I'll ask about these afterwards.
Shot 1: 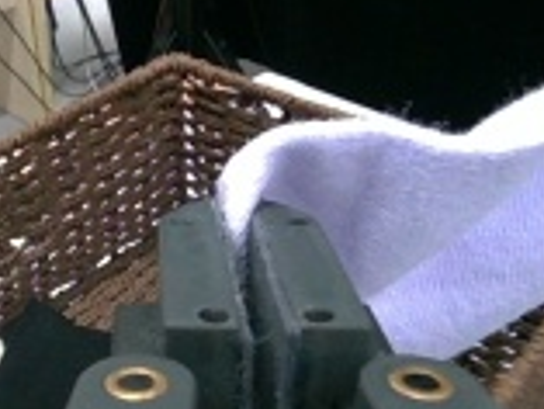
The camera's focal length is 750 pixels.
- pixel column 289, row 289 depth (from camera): 0.09 m
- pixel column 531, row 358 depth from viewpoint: 0.25 m
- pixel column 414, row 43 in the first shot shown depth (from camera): 1.42 m
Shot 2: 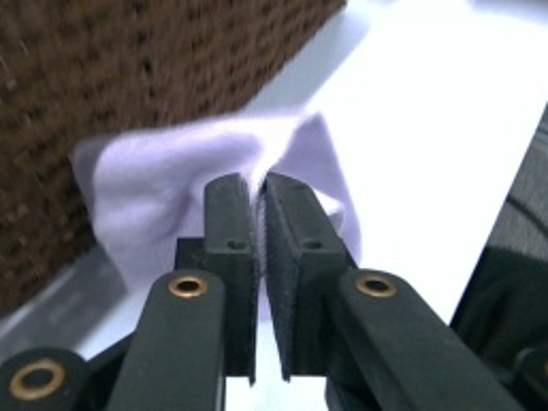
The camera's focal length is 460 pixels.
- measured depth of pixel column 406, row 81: 0.28 m
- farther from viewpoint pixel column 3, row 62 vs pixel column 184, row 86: Pixel column 184, row 86
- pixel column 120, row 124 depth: 0.16 m
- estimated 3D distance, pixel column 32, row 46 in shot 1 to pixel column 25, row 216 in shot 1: 1.48 m
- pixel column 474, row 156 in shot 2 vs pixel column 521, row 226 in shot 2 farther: Pixel column 521, row 226 in shot 2
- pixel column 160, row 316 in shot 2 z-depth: 0.06 m
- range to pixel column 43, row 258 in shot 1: 0.40 m
